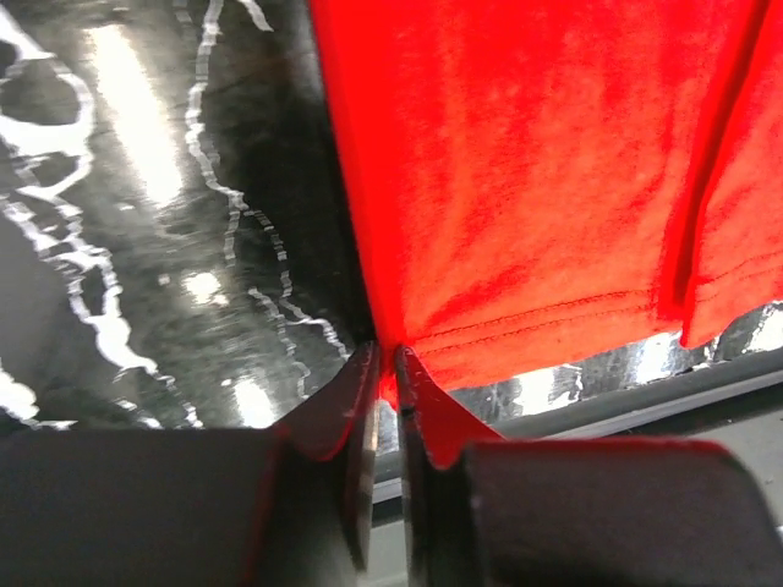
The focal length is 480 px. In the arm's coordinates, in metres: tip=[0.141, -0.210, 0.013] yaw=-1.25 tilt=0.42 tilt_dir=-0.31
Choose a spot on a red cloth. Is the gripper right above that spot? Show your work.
Red cloth: pixel (564, 170)
Where the gripper would land: (387, 359)
Error right in the picture ≈ 0.050 m
Error up in the picture ≈ 0.056 m
Picture right, in the arm's axes = (cos(yaw), sin(yaw)) = (cos(-1.25), sin(-1.25)) = (0.315, -0.949)
Picture up, in the arm's axes = (-sin(yaw), cos(yaw)) = (0.949, 0.315)
Move = error right × picture right + error up × picture up = 0.050 × (0.315, -0.949) + 0.056 × (0.949, 0.315) = (0.069, -0.030) m
Goal = tip + move = (0.141, -0.210) + (0.069, -0.030) = (0.210, -0.240) m
Length of the move = √(0.069² + (-0.030)²) = 0.075 m
Lined up (within 0.02 m)? 0.075 ≥ 0.02, so no
